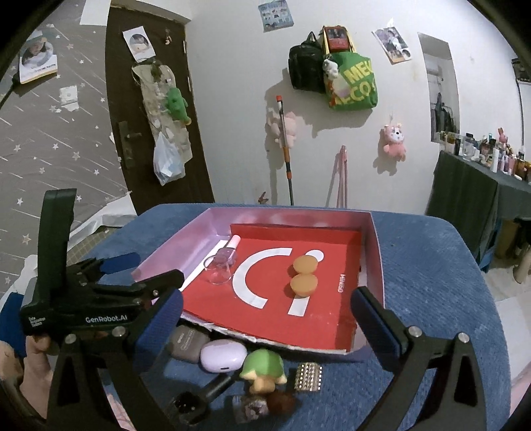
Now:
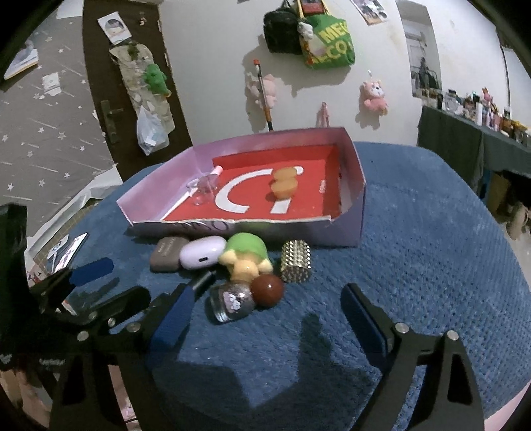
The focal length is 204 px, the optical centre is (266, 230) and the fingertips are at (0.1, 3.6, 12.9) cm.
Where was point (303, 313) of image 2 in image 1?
[309, 420]
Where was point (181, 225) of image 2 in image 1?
[201, 326]
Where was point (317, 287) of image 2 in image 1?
[323, 400]
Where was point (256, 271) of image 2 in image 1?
[273, 387]
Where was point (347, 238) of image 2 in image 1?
[357, 358]
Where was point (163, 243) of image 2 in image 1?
[182, 332]
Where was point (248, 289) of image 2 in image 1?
[265, 405]
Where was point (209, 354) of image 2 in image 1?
out of view
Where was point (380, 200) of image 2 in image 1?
[394, 303]
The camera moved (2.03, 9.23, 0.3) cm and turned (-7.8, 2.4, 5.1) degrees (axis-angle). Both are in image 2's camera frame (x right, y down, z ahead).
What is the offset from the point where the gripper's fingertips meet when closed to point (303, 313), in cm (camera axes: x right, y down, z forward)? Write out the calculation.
In image 1: (309, 420)
Lens distortion: too large to triangulate
Depth ≈ 14.7 cm
Right of the camera ≈ 2.9 cm
Down from the camera ≈ 6.4 cm
From the fingertips = (right, down, depth) - fingertips = (2.9, 6.4, 14.7) - (0.1, 3.6, 12.9) = (2.8, 2.8, 1.8) cm
Between the fingers? no
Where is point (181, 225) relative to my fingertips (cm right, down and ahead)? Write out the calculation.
In image 1: (201, 326)
Lens distortion: too large to triangulate
Depth ≈ 21.3 cm
Right of the camera ≈ -9.4 cm
Down from the camera ≈ -0.5 cm
From the fingertips = (right, down, depth) - fingertips = (-9.4, -0.5, 21.3) - (0.1, 3.6, 12.9) = (-9.5, -4.1, 8.4) cm
Between the fingers? no
